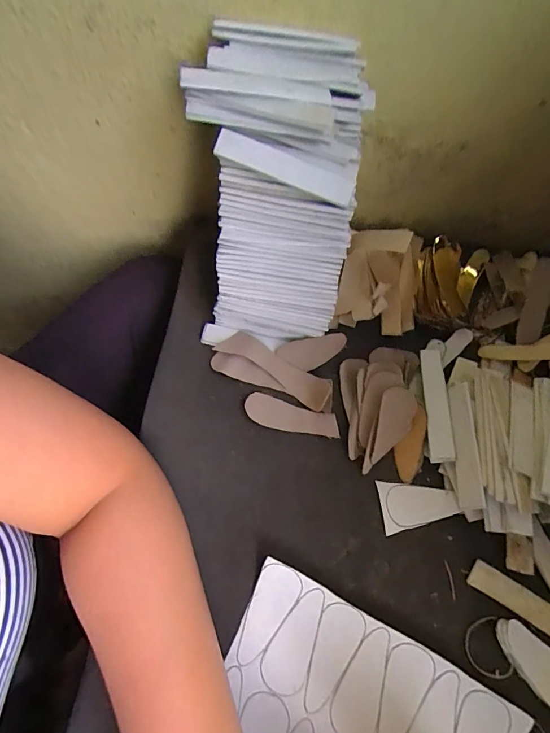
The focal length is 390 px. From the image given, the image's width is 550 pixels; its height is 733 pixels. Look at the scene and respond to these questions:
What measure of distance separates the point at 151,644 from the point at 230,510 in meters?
0.112

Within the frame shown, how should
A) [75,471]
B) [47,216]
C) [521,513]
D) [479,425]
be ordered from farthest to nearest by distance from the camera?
1. [47,216]
2. [479,425]
3. [521,513]
4. [75,471]

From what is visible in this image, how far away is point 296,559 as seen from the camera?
0.310 metres

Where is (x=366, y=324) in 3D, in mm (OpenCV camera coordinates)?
(94, -43, 396)

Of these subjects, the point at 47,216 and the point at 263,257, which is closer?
the point at 263,257

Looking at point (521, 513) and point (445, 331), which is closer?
point (521, 513)

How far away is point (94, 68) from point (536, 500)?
1.684ft

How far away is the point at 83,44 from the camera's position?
0.318m

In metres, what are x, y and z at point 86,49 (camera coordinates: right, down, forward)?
(-0.159, -0.266, 0.324)

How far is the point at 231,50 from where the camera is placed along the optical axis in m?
0.281

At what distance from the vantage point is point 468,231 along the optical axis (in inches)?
17.97

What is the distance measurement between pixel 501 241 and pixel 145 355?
1.401ft

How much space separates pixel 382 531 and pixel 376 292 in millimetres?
217

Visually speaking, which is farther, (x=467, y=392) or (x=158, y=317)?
(x=158, y=317)

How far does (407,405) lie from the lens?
0.344 metres

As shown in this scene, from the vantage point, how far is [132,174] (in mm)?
428

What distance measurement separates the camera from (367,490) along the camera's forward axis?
33.3 centimetres

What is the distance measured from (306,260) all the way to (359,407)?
0.141 m

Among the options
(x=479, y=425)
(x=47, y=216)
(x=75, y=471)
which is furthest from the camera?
(x=47, y=216)

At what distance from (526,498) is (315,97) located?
1.114 feet

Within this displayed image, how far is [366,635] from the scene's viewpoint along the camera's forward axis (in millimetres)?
284

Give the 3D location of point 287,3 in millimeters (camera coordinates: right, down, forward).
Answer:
(10, -286, 304)

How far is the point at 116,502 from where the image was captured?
0.816 feet
